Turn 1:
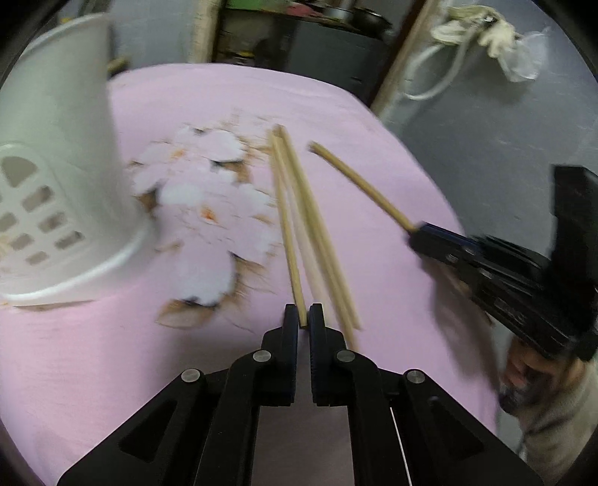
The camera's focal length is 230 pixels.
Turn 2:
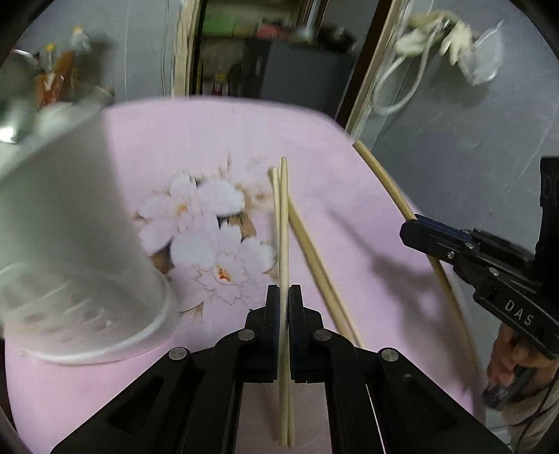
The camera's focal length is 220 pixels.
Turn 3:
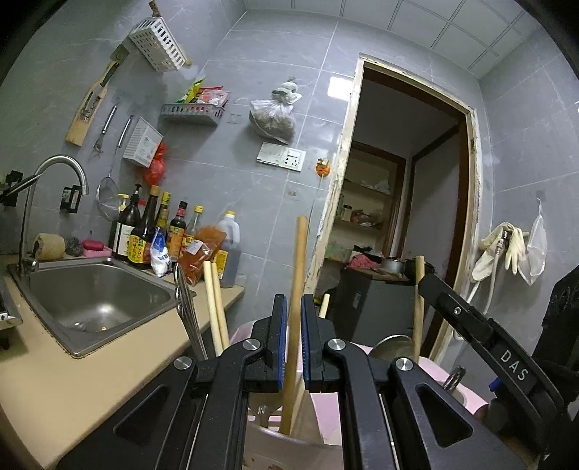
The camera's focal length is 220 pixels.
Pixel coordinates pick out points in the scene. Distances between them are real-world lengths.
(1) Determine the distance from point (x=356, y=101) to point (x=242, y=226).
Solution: approx. 73.2 centimetres
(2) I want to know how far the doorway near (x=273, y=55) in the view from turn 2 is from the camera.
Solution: approx. 80.3 centimetres
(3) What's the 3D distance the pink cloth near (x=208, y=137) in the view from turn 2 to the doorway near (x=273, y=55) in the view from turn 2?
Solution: approx. 88.2 centimetres
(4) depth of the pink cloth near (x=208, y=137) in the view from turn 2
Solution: approx. 26.1 centimetres
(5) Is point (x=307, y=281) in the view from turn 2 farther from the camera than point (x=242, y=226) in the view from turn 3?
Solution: no
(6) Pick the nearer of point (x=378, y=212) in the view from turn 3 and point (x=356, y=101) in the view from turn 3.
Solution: point (x=356, y=101) in the view from turn 3
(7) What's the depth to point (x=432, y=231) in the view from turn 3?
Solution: approx. 139.0 centimetres
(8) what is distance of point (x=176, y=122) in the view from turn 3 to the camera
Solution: approx. 76.3 centimetres
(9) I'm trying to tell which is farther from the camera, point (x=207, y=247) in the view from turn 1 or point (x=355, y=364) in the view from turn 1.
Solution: point (x=207, y=247) in the view from turn 1
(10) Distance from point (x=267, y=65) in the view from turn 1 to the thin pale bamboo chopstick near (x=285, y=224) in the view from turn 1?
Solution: approx. 148.7 centimetres
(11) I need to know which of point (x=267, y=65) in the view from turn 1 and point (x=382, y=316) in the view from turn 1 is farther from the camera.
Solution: point (x=267, y=65) in the view from turn 1
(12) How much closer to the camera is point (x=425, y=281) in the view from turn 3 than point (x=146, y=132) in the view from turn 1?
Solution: 4.9 centimetres
